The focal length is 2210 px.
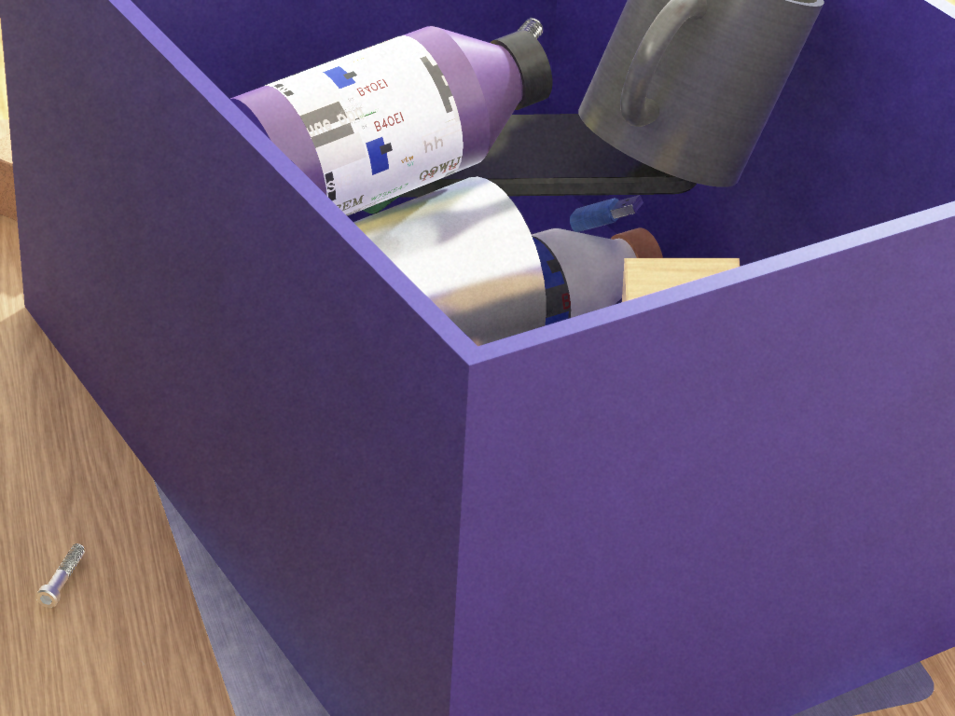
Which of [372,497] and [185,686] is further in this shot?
[185,686]

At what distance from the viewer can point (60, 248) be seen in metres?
0.990

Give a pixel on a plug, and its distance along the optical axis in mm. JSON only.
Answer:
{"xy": [603, 213], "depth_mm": 1036}

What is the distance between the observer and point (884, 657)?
87.5 cm

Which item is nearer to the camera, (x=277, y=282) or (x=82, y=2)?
(x=277, y=282)

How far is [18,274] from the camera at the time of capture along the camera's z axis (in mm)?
1088

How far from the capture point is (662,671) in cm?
80.0

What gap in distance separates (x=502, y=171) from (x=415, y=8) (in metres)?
0.164

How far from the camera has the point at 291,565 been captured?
2.762ft

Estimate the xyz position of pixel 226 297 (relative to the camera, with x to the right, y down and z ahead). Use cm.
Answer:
(-9.4, -2.3, 82.6)

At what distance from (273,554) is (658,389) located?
0.207 metres

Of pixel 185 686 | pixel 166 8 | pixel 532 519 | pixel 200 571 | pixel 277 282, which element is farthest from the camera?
pixel 166 8

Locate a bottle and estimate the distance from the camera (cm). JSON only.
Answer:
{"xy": [399, 111], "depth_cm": 84.9}

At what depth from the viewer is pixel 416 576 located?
0.741 meters

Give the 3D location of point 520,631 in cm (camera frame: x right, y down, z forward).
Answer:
(1.5, 9.2, 74.5)

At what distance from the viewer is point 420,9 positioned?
1087mm

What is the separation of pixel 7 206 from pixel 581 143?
1.062ft

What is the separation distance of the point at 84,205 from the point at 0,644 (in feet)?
0.634

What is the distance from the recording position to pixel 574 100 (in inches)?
44.90
